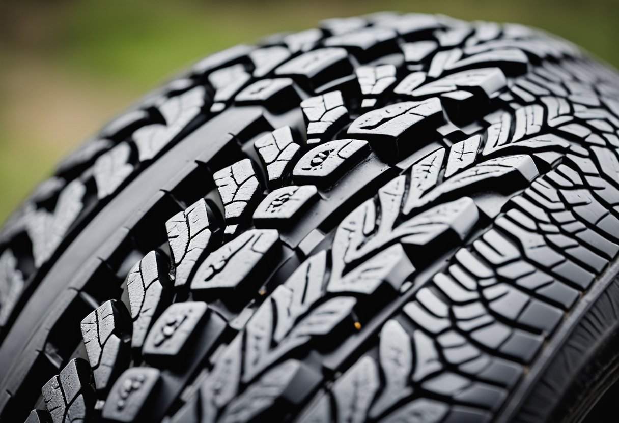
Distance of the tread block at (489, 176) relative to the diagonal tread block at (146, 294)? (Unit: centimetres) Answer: 13cm
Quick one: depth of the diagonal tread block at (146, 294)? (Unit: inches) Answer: 14in
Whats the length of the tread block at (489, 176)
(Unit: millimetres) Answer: 49mm
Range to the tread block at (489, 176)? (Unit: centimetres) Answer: 34cm
